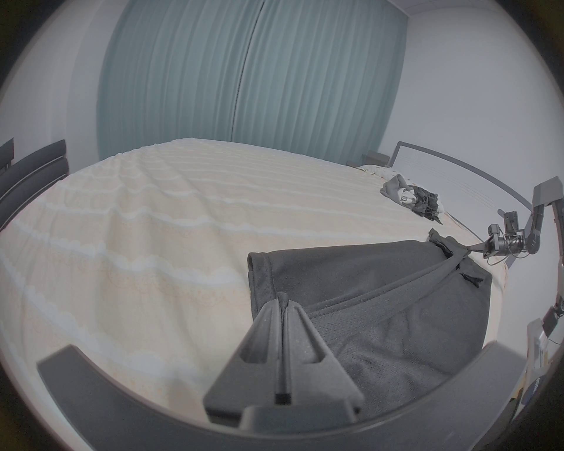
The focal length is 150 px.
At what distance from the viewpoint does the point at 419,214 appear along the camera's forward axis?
1.725 feet

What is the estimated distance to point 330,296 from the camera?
4.97 inches

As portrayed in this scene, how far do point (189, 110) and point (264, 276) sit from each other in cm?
175.4

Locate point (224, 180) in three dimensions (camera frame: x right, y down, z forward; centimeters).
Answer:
(-12.3, -9.9, 31.4)

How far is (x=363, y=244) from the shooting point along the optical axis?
0.757 feet

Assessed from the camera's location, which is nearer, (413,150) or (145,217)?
(145,217)

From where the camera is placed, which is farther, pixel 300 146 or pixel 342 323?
pixel 300 146

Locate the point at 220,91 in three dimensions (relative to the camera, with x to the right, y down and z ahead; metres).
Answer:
(-0.567, -1.258, 1.079)

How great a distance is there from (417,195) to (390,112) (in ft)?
5.491

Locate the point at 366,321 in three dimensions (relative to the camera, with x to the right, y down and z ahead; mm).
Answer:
(76, 85, 111)

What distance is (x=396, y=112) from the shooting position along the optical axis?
1.251 m

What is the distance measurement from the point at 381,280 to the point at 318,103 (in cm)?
174.4

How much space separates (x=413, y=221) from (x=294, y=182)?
42.1 cm

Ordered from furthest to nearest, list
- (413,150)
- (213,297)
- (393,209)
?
(413,150), (393,209), (213,297)

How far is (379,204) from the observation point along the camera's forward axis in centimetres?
45.0

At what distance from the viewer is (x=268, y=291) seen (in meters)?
0.115

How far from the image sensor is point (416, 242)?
0.859 feet

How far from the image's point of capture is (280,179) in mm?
402

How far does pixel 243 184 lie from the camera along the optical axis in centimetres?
31.6

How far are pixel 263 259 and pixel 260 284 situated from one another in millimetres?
25

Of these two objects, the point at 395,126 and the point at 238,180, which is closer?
the point at 238,180

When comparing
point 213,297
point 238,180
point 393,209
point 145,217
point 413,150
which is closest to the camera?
point 213,297

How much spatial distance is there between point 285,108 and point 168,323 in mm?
1705
